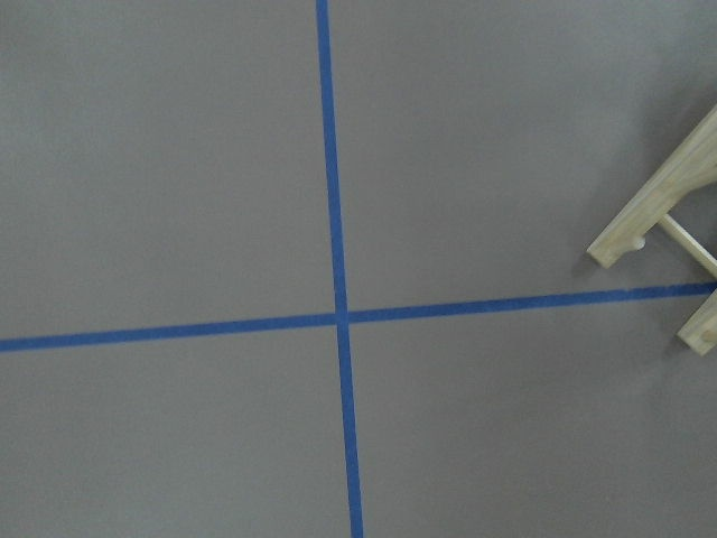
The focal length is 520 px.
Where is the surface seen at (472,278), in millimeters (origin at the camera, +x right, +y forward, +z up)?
(95, 433, -6)

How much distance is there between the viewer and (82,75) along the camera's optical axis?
441mm

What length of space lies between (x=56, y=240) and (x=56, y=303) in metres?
0.053

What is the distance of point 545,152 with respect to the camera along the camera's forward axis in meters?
0.437

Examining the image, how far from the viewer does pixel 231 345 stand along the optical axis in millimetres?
432

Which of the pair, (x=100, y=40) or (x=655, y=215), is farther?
(x=100, y=40)

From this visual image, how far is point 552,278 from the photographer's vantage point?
43.2 cm

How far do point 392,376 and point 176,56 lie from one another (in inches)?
12.81

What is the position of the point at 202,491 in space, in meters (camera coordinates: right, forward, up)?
(-0.128, 0.427, -0.181)

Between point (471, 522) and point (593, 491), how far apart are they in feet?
0.339

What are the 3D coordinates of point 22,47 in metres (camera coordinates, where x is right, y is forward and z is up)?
(-0.288, 0.443, 0.192)

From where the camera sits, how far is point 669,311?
16.95 inches

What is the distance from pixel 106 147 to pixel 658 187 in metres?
0.447

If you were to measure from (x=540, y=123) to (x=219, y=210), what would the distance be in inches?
11.01

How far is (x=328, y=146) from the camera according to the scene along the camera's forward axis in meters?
0.438

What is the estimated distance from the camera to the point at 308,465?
0.427 m

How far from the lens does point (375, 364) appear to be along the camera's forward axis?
16.94 inches

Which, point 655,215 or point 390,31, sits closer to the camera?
point 655,215

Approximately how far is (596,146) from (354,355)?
268 millimetres

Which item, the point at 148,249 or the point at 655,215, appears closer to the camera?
the point at 655,215

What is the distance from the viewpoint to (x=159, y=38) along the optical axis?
1.450 ft
